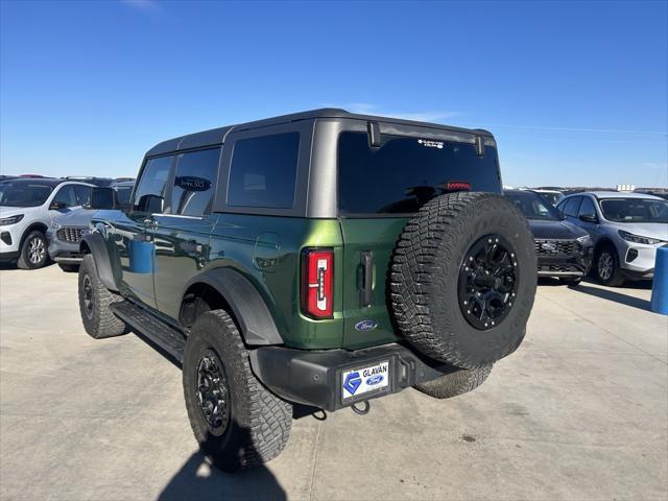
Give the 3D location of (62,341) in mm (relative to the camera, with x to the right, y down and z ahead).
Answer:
(-2886, 969, 5035)

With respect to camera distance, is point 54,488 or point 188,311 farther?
point 188,311

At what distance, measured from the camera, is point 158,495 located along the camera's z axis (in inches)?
102

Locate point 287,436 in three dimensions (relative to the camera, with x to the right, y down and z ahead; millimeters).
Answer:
(-269, 1078, 2746)

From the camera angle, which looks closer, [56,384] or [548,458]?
[548,458]

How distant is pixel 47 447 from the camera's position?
9.89ft

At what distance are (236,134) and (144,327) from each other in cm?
186

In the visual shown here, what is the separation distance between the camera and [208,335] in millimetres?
2797

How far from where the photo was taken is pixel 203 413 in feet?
9.65

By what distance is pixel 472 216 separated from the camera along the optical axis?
241cm

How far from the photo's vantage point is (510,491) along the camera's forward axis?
2.64 meters

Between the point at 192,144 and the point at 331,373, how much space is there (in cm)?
219

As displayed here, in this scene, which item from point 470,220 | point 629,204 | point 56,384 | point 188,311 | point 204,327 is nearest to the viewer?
point 470,220

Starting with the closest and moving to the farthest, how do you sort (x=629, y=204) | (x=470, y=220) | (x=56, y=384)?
(x=470, y=220) → (x=56, y=384) → (x=629, y=204)

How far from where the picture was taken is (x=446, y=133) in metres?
3.02

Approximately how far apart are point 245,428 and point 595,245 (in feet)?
27.5

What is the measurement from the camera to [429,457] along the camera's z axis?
296 centimetres

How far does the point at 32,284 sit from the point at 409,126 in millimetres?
7815

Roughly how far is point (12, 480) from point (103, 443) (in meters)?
0.51

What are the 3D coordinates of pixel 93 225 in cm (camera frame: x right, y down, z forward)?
(-265, -27, 523)

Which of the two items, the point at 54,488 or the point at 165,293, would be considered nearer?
the point at 54,488

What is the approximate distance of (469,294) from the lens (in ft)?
8.11

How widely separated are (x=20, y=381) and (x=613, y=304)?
7621 millimetres
